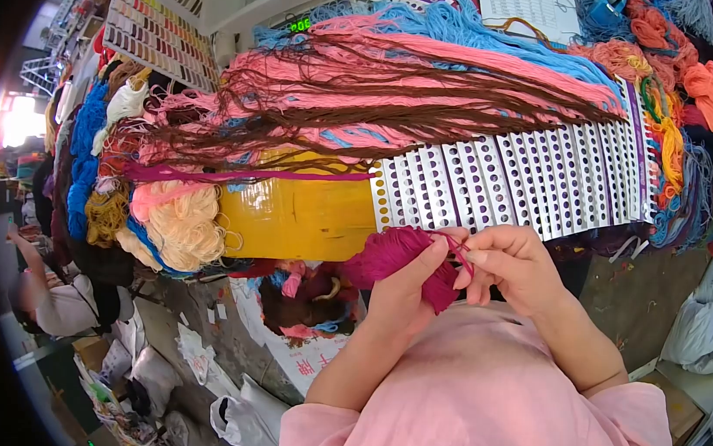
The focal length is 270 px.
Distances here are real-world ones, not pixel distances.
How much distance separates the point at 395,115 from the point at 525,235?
223 mm

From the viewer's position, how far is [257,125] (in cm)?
38.9

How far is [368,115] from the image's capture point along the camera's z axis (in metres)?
0.338

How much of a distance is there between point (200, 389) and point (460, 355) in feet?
6.437

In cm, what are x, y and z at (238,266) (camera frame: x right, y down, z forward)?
(-27.8, 10.1, 57.8)

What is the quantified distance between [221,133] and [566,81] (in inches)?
20.83

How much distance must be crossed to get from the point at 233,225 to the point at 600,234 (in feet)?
2.033

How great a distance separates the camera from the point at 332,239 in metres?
0.421

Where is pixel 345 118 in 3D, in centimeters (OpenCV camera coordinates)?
(-1.8, -14.4, 35.1)

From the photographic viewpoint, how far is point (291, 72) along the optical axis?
13.47 inches

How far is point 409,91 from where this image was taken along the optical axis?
31.7cm

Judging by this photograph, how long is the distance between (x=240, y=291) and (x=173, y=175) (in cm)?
93.5

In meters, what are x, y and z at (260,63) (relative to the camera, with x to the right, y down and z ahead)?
(-0.157, -0.241, 0.341)

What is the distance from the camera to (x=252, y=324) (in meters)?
1.164

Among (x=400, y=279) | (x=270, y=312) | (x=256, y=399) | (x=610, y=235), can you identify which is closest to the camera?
(x=400, y=279)

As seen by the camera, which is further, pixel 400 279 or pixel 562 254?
pixel 562 254

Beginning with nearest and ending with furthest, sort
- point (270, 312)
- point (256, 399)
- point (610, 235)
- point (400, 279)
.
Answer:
1. point (400, 279)
2. point (610, 235)
3. point (270, 312)
4. point (256, 399)

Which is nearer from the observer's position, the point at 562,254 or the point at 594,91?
the point at 594,91

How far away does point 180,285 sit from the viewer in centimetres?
133.9

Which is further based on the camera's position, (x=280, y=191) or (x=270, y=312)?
(x=270, y=312)

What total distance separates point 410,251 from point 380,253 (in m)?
0.029

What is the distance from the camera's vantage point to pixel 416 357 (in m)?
0.279

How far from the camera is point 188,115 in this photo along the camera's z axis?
1.162 ft
